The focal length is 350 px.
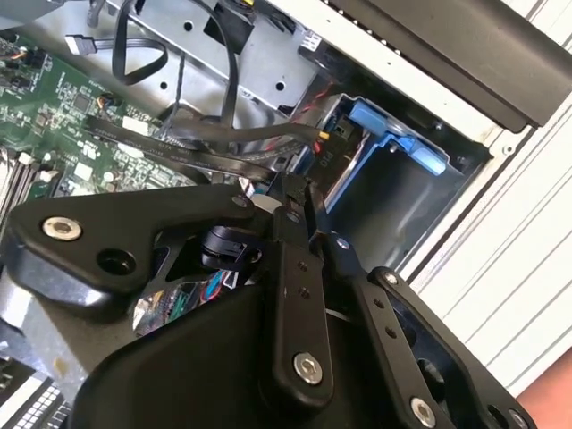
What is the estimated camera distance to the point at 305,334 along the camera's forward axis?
0.235 ft

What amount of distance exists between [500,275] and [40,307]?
392 millimetres

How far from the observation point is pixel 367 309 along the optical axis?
88 millimetres

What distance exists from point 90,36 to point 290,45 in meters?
0.182

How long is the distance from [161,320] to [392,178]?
19.5 cm

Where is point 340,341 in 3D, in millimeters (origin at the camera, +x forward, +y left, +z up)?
(83, -13, -30)

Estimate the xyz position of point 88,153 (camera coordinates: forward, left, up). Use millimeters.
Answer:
(300, 169, 52)

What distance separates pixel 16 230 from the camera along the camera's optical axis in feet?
0.208

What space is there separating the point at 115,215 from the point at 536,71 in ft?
0.517

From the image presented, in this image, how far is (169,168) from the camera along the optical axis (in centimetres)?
30.3

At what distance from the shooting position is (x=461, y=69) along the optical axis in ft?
0.443

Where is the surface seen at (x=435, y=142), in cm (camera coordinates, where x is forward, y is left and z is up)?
(16.1, -6.9, 3.3)

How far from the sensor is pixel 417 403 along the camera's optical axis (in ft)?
0.215

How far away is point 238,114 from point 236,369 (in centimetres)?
26.2

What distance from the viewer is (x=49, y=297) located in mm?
64

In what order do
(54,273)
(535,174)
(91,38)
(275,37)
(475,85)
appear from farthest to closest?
(535,174) > (91,38) > (275,37) > (475,85) > (54,273)

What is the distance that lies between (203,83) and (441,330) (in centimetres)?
26.4

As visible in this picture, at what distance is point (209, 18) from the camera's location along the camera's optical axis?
19.5 centimetres

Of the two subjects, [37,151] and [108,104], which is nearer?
[108,104]

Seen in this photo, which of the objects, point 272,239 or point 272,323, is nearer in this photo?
point 272,323

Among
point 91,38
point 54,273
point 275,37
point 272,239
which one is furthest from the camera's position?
point 91,38

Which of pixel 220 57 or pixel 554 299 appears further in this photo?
pixel 554 299

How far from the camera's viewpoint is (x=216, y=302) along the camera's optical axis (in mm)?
78
